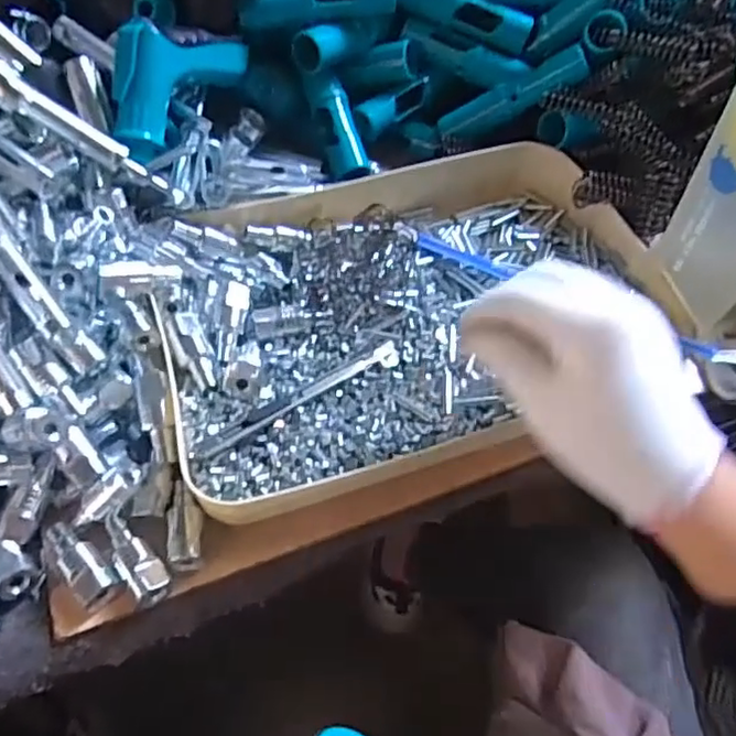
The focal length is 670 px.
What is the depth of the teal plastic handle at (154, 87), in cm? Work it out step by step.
Edge pixels: (143, 19), (144, 163)
Actual size ≈ 10.0 cm
Size in pixels = √((144 - 143)² + (163 - 19)²) = 144 px
Depth = focal length · actual size / size in pixels = 670 · 10.0 / 144 = 46.5 cm
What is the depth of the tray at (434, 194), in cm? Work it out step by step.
Edge pixels: (179, 463), (683, 304)
Actual size ≈ 35.3 cm
Size in pixels = √((683 - 179)² + (463 - 304)²) = 528 px
Depth = focal length · actual size / size in pixels = 670 · 35.3 / 528 = 44.8 cm
